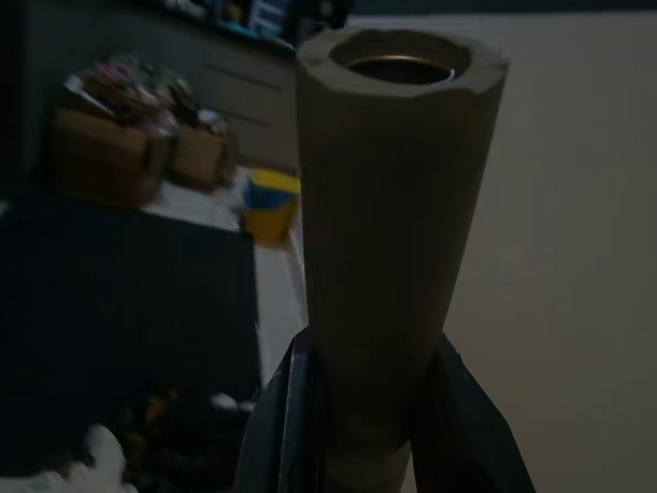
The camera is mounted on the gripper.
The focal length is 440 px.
Say the depth of the spot at pixel 327,284. (in metres) Number only. Answer: 0.067
Estimate the distance between the camera and the broom handle at 397,205. (in metres) Number only. Answer: 0.057
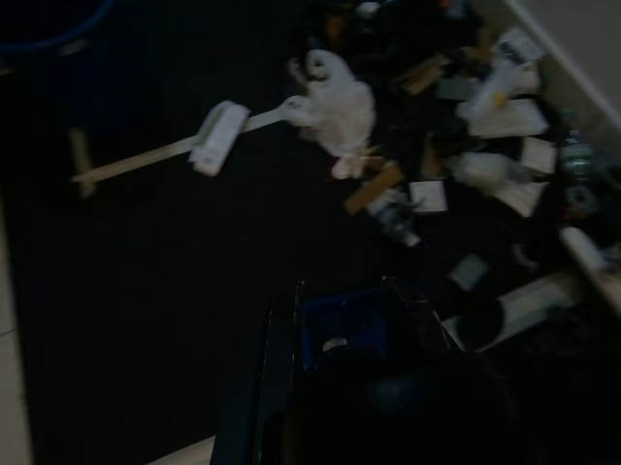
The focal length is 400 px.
Say the depth of the spot at pixel 334,170. (in metres) Number only. Answer: 0.748
Estimate the distance between the camera and the spot at pixel 555,68. (in metres) Number only. Answer: 0.780
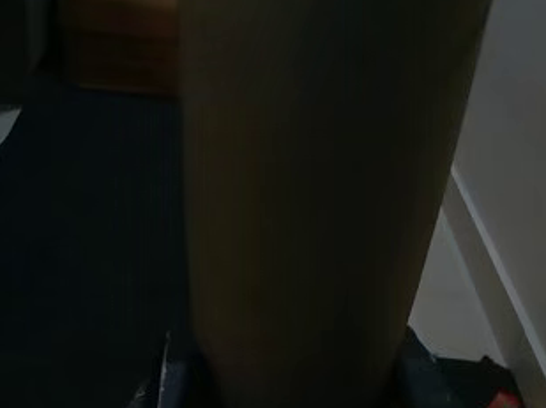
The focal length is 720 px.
Say the depth of the thick grey broom handle at 318,156. (in metres) Number only. Answer: 0.059
Estimate the distance between the camera and the spot at pixel 430,396. (in metres) Number only. Answer: 0.078
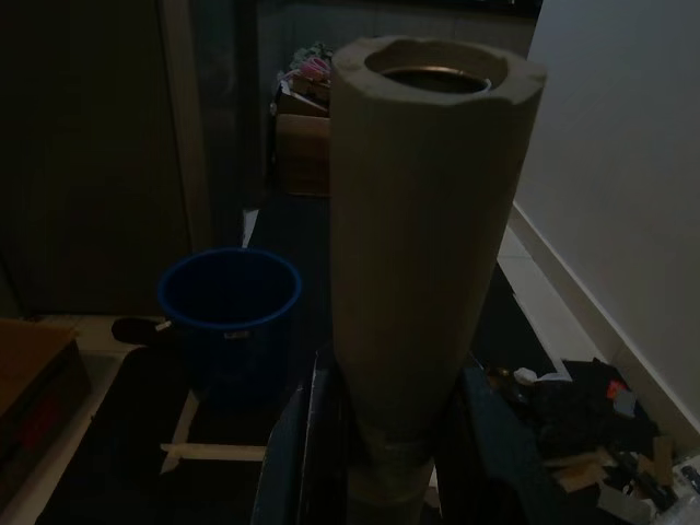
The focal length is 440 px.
Say the depth of the thin broom handle at 433,219. (in metres) Number only. Answer: 0.057
Estimate the distance between the camera and the spot at pixel 185,476. (in metres) Number only. Answer: 0.748
